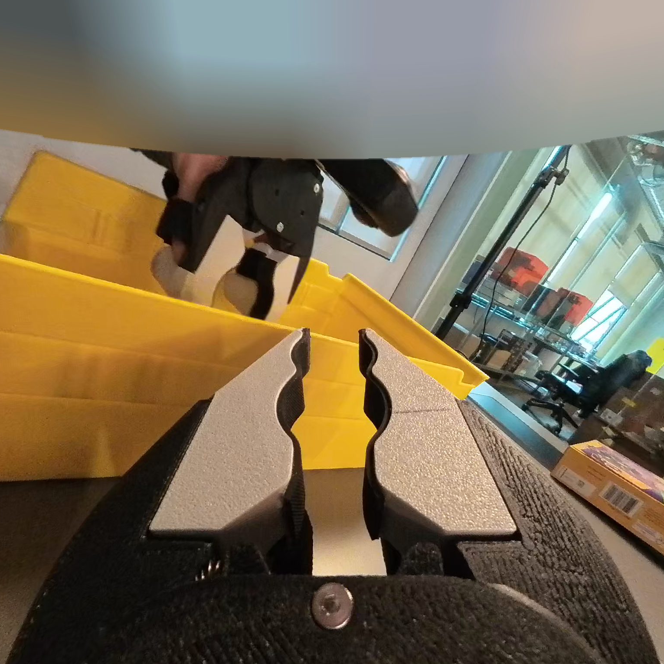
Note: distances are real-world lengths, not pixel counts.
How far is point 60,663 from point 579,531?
0.08 m

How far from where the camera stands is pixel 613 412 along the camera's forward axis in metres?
3.24

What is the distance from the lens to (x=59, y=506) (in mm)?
143

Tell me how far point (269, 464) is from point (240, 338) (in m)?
0.08

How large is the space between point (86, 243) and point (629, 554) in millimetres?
556

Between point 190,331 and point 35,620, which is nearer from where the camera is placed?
point 35,620

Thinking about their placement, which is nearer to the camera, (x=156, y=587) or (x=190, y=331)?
(x=156, y=587)

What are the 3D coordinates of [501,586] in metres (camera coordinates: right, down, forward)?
(0.027, 0.041, 0.052)

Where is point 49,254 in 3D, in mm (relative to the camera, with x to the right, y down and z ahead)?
(-203, -54, 260)

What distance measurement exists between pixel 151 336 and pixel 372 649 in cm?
11.7

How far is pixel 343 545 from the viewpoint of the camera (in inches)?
7.36

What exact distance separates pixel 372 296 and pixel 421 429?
0.29 m

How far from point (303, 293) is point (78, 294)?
0.28 metres

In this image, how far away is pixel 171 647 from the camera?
4.2 centimetres

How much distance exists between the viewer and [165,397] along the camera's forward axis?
144 millimetres

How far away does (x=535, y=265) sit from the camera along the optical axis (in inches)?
153.18

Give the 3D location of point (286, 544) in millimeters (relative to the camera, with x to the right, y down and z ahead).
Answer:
(-23, 109, 168)

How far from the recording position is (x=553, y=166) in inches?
29.25

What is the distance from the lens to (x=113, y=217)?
273 mm

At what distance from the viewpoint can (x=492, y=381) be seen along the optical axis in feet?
14.31
